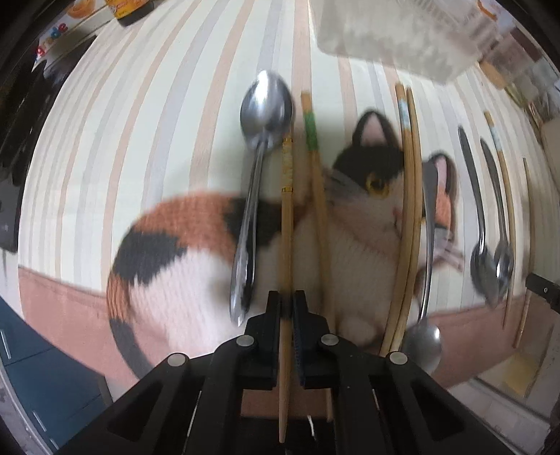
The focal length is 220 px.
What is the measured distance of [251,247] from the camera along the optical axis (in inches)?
4.93

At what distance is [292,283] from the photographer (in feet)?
0.410

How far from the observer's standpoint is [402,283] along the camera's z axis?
122mm

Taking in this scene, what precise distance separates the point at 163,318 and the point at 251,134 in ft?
0.432

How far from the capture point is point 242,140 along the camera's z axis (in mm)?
137

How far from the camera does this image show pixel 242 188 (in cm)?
13.3

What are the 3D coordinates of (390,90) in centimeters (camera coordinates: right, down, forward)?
(9.2, -11.7, 14.3)

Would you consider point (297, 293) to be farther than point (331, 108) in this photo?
No

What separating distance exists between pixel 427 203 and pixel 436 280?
0.181 feet

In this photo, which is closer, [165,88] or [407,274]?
[407,274]

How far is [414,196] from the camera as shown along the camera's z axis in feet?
0.426

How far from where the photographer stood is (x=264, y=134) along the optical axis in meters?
0.129

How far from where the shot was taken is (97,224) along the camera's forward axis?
13.2 cm

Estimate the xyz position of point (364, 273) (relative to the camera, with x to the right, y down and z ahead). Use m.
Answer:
(0.051, 0.028, 0.125)

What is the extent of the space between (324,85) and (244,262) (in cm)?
14.1

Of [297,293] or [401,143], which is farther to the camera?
[401,143]

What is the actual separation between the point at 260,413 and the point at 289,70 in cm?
26.1

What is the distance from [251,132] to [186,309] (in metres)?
0.118

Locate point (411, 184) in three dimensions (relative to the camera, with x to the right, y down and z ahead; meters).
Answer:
(0.089, -0.031, 0.130)

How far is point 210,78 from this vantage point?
0.145 m

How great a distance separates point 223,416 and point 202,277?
9.4 centimetres
